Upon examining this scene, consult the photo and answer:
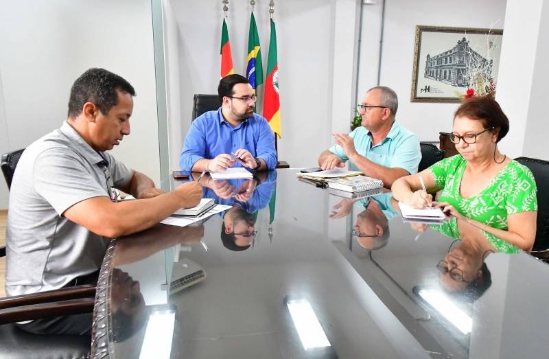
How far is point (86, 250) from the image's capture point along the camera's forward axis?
1.20 m

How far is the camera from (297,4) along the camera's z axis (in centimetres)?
457

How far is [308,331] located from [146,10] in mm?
3914

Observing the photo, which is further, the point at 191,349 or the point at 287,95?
the point at 287,95

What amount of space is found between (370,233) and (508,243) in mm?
399

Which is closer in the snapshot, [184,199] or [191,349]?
[191,349]

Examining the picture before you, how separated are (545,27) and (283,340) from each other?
8.26 ft

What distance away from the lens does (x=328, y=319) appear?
65 centimetres

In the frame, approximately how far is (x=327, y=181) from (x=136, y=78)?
2.77m

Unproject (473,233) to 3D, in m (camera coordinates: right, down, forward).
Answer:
(0.62, 0.17, 1.16)

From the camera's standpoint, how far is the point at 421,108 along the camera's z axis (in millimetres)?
5082

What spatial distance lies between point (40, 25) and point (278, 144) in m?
2.87

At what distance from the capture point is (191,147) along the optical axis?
2.46 m

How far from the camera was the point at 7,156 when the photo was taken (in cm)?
130

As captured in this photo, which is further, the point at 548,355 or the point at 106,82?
the point at 106,82

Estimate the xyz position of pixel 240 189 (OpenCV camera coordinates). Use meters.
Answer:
(-0.16, 0.05, 1.76)

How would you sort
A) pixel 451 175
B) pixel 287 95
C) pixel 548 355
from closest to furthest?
pixel 548 355 → pixel 451 175 → pixel 287 95

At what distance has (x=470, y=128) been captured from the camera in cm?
142

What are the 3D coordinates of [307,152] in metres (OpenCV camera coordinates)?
(0.44, -0.36, 5.02)

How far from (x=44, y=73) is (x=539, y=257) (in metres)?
4.21

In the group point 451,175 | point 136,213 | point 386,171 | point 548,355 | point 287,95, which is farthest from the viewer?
point 287,95

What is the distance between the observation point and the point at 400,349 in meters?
0.57

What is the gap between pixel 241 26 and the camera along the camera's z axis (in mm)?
4520
